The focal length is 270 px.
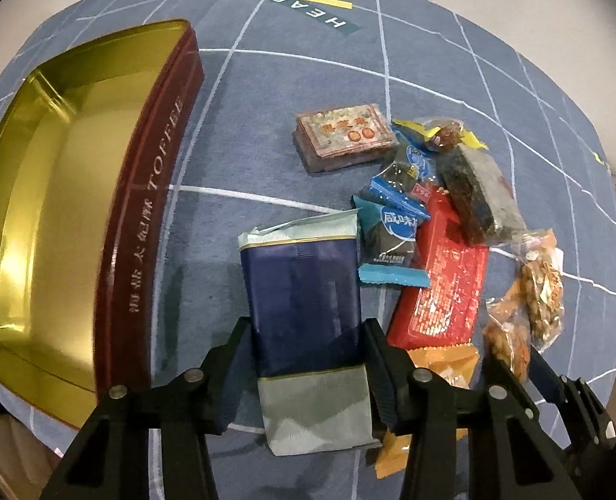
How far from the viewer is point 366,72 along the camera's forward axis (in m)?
0.17

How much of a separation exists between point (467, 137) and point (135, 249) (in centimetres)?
20.5

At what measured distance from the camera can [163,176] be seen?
0.13 meters

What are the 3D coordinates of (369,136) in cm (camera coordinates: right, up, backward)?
(3.3, 6.2, -13.4)

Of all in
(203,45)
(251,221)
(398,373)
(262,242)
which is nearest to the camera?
(398,373)

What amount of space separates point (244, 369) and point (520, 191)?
0.25 metres

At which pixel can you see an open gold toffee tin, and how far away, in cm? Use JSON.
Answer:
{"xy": [145, 222], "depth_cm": 11.5}

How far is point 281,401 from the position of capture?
109 millimetres

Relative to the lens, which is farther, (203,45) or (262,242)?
(203,45)

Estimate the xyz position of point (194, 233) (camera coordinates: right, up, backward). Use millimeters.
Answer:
(-62, 9, -137)

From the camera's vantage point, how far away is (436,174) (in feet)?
0.54

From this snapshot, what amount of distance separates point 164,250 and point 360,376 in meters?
0.12

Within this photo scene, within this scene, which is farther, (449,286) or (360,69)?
(360,69)

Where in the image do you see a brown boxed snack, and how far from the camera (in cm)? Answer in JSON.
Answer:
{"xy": [345, 135], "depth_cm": 13.2}

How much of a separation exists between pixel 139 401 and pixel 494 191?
197 millimetres

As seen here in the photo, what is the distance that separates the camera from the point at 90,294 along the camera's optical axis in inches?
4.81

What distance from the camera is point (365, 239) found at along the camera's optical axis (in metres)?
0.14

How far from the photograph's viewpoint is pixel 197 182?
0.466ft

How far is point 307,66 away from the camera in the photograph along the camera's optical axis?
0.17 metres
